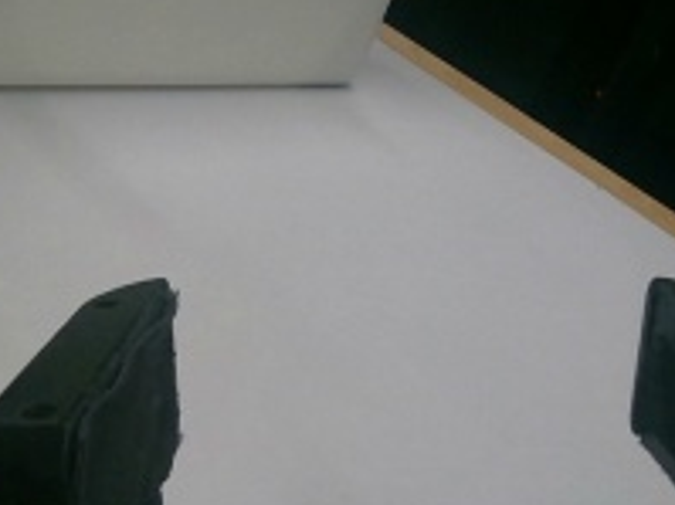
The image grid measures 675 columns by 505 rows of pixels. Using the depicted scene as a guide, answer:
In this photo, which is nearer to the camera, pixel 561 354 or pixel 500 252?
pixel 561 354

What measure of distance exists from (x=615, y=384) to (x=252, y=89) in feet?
0.846

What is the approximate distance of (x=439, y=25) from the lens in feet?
5.665

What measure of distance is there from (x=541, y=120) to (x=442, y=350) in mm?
1483

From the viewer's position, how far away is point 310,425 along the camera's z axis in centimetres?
23.1

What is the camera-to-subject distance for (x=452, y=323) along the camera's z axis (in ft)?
0.991

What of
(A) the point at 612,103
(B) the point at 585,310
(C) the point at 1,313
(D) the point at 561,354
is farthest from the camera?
(A) the point at 612,103

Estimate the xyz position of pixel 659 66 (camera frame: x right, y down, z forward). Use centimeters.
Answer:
(70.7, -40.8, 162.5)

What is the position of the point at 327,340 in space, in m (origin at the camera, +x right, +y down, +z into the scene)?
(-0.004, 0.032, 0.268)

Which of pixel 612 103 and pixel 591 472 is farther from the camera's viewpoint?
pixel 612 103

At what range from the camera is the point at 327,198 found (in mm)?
354

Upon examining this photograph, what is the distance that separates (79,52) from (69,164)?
6.9 centimetres

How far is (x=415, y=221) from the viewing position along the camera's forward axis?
0.362 metres

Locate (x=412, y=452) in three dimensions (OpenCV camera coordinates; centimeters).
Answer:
(2.4, 6.5, 23.5)

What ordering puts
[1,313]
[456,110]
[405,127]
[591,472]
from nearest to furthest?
[1,313] < [591,472] < [405,127] < [456,110]

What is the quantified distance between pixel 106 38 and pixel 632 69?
1.431 m

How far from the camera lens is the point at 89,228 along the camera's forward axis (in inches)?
11.01

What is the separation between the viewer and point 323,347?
26.5 cm

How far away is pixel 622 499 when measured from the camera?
0.809ft

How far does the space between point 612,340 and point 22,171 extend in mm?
262

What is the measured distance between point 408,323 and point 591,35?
1.428 metres

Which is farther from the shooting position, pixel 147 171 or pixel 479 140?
pixel 479 140

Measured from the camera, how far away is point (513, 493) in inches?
9.22
